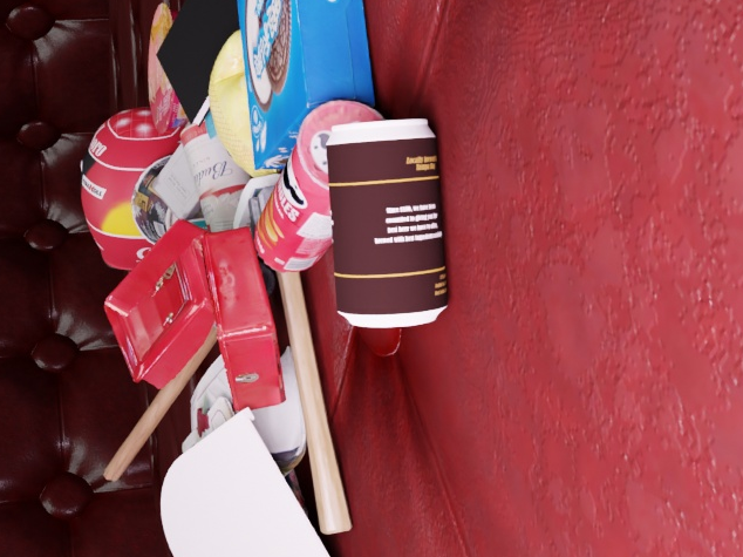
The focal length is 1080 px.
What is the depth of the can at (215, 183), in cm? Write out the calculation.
Edges: (201, 122), (234, 228)
Actual size across the view ~ 12.9 cm
Apparent size = sqrt((234 - 201)**2 + (228 - 122)**2) = 111 px
Distance from the camera = focal length * actual size / apparent size = 1080 * 12.9 / 111 = 125.5 cm
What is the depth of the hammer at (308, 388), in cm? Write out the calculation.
Edges: (284, 271), (337, 535)
Actual size across the view ~ 25.4 cm
Apparent size = sqrt((337 - 284)**2 + (535 - 271)**2) = 269 px
Distance from the camera = focal length * actual size / apparent size = 1080 * 25.4 / 269 = 102.0 cm
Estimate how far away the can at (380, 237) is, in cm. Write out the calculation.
Edges: (380, 120), (394, 328)
Actual size across the view ~ 13.5 cm
Apparent size = sqrt((394 - 380)**2 + (328 - 120)**2) = 208 px
Distance from the camera = focal length * actual size / apparent size = 1080 * 13.5 / 208 = 70.1 cm
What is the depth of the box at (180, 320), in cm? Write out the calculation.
Edges: (236, 228), (237, 410)
Actual size across the view ~ 17.4 cm
Apparent size = sqrt((237 - 236)**2 + (410 - 228)**2) = 182 px
Distance from the camera = focal length * actual size / apparent size = 1080 * 17.4 / 182 = 103.3 cm
